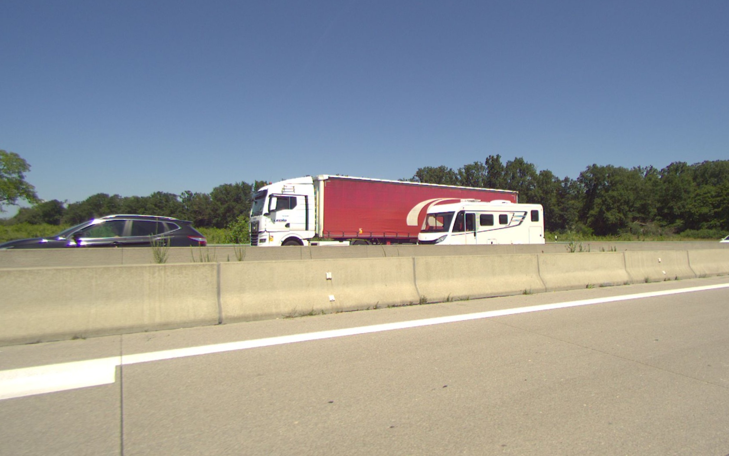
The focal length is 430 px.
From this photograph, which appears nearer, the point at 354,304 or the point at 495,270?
the point at 354,304

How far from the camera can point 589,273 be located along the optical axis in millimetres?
10570

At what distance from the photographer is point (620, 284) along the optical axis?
10.3 metres

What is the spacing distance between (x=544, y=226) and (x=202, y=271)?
20.7 m

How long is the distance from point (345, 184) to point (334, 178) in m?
0.71

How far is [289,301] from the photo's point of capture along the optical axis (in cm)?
663

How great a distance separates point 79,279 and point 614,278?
1146cm

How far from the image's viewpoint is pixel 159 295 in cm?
588

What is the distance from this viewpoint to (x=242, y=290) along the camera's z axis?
6.41m

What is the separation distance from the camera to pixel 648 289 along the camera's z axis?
9648 millimetres

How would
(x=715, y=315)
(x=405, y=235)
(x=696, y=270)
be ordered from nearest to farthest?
(x=715, y=315) → (x=696, y=270) → (x=405, y=235)

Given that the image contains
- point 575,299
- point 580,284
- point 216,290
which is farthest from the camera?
point 580,284

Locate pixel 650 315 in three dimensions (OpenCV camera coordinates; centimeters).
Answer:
(467, 136, 690)

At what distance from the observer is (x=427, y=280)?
320 inches

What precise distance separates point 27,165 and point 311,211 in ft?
151

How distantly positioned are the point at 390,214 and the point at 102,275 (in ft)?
58.2

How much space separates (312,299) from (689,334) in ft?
17.7

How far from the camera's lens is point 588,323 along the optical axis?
6310 mm

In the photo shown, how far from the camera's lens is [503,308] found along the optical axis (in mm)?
7219

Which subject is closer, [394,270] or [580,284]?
[394,270]

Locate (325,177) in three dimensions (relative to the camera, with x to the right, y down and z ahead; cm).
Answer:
(-194, -240, 2120)

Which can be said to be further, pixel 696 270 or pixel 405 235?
pixel 405 235

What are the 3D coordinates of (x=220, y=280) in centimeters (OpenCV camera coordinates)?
(-209, 73, 627)
